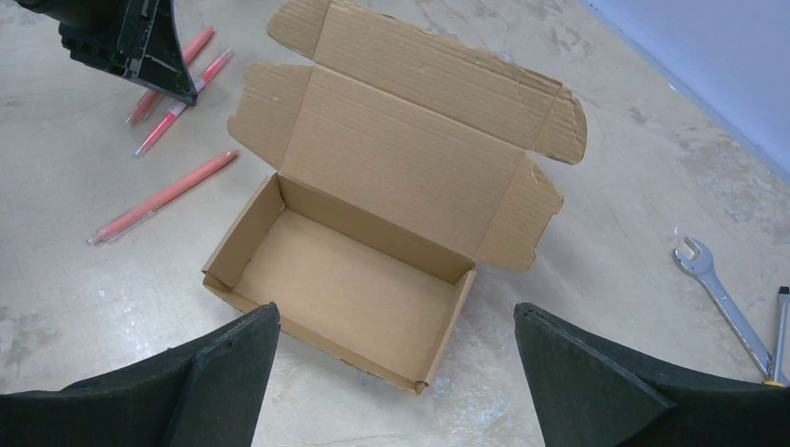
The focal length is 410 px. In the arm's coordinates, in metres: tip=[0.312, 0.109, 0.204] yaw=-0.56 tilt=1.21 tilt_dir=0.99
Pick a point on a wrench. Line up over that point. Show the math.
Wrench: at (698, 265)
Where the gripper would land: (383, 378)
Offset right in the image ≈ 0.290 m
Offset up in the image ≈ 0.098 m
Image right, in the arm's axes = (cos(yaw), sin(yaw)) = (cos(-0.56), sin(-0.56)) = (0.847, -0.531)
Image up, in the arm's axes = (-sin(yaw), cos(yaw)) = (0.531, 0.847)
Move = offset right × image right + offset up × image up = 0.290 × (0.847, -0.531) + 0.098 × (0.531, 0.847) = (0.298, -0.071) m
New position = tip + move = (0.312, 0.109) + (0.298, -0.071) = (0.610, 0.038) m
Length of the move = √(0.298² + (-0.071)²) = 0.306 m
Lined up before the move (within 0.02 m)? 0.306 ≥ 0.02, so no
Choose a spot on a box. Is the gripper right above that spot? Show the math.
Box: at (410, 195)
Where the gripper would land: (383, 378)
Offset right in the image ≈ 0.018 m
Offset up in the image ≈ 0.127 m
Image right, in the arm's axes = (cos(yaw), sin(yaw)) = (cos(-0.56), sin(-0.56)) = (0.847, -0.531)
Image up, in the arm's axes = (-sin(yaw), cos(yaw)) = (0.531, 0.847)
Move = offset right × image right + offset up × image up = 0.018 × (0.847, -0.531) + 0.127 × (0.531, 0.847) = (0.083, 0.098) m
New position = tip + move = (0.312, 0.109) + (0.083, 0.098) = (0.395, 0.207) m
Length of the move = √(0.083² + 0.098²) = 0.128 m
Lined up (within 0.02 m)? 0.128 ≥ 0.02, so no
